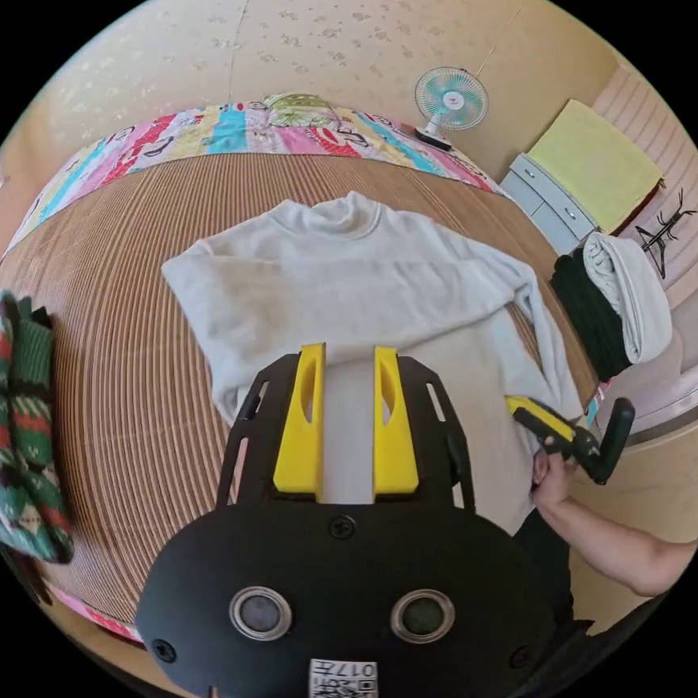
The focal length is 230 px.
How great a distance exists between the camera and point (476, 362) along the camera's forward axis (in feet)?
0.993

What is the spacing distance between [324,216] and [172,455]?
391 mm

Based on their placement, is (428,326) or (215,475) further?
(428,326)

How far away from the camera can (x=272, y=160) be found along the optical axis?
16.59 inches

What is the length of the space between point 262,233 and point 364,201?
21.3 cm

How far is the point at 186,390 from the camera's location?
0.190m

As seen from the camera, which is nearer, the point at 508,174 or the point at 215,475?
the point at 215,475

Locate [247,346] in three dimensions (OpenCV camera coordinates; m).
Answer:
(-0.099, -0.003, 0.208)

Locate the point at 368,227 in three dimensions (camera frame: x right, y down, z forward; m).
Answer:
(0.034, -0.214, 0.366)

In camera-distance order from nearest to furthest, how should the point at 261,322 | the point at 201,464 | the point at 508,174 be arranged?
the point at 201,464 → the point at 261,322 → the point at 508,174

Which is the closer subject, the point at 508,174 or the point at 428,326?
the point at 428,326

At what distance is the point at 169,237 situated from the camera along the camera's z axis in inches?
10.06

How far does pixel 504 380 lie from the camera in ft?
1.003

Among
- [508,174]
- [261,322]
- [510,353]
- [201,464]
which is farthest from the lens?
[508,174]

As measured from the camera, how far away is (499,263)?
42.8 cm

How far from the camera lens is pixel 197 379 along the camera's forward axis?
0.199 m

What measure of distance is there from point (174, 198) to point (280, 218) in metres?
0.233

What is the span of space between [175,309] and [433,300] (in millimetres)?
350

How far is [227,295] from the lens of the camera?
216 mm

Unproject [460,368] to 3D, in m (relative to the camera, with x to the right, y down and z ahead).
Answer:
(0.155, 0.027, 0.290)

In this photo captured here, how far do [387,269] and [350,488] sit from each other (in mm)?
295

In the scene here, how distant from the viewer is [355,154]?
0.546 m

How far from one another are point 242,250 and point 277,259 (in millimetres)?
52
